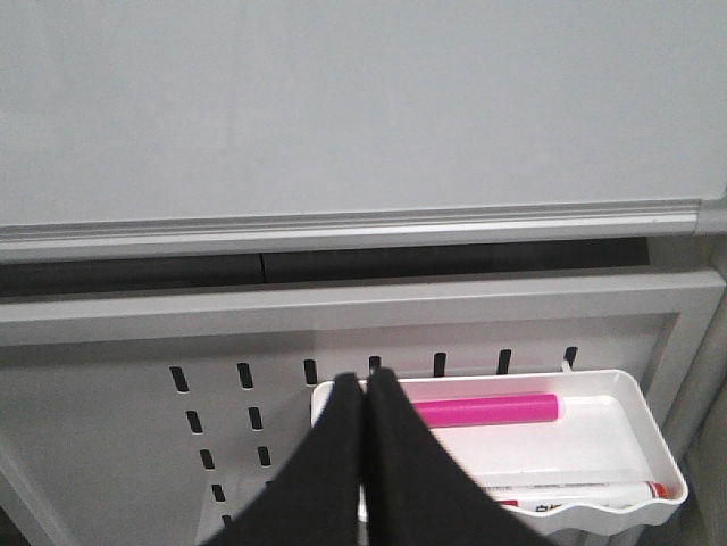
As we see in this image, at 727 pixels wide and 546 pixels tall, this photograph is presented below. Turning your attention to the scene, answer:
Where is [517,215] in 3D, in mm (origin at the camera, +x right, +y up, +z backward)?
(76, 23, -282)

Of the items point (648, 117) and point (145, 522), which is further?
point (145, 522)

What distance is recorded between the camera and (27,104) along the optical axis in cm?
23.3

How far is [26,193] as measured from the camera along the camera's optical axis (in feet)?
0.85

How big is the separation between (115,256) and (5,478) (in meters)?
0.23

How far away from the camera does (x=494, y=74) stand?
0.789 feet

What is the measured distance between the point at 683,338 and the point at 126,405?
1.168 ft

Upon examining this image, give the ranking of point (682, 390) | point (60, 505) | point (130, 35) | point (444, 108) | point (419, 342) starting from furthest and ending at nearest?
point (60, 505), point (682, 390), point (419, 342), point (444, 108), point (130, 35)

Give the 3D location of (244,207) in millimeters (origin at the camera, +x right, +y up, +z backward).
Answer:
(-60, 26, -273)

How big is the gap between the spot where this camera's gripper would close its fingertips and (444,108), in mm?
167

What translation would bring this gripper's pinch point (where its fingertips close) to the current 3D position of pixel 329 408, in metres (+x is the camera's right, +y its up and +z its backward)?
(-0.007, 0.007, 0.022)

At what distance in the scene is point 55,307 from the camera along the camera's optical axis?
30.0 cm

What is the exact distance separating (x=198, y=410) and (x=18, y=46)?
0.24 metres

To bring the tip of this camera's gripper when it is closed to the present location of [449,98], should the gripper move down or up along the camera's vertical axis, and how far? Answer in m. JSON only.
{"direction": "up", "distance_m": 0.103}

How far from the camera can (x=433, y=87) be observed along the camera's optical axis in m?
0.24

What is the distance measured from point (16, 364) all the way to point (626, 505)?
367mm

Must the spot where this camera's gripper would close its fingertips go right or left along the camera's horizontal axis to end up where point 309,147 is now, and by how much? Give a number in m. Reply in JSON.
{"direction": "left", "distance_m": 0.027}

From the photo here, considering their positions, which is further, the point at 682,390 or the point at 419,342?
the point at 682,390

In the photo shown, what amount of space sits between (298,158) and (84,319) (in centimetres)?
15.1

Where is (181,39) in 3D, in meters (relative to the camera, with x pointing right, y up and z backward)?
(-0.075, 0.089, -0.224)

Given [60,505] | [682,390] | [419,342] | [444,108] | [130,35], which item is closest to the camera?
[130,35]

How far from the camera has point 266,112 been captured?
9.60 inches

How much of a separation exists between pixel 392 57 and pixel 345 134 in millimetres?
39

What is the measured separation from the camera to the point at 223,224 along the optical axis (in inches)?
10.94

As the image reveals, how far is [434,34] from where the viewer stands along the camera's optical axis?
0.23 metres

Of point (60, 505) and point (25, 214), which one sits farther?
point (60, 505)

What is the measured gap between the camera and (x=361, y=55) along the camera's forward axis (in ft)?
0.76
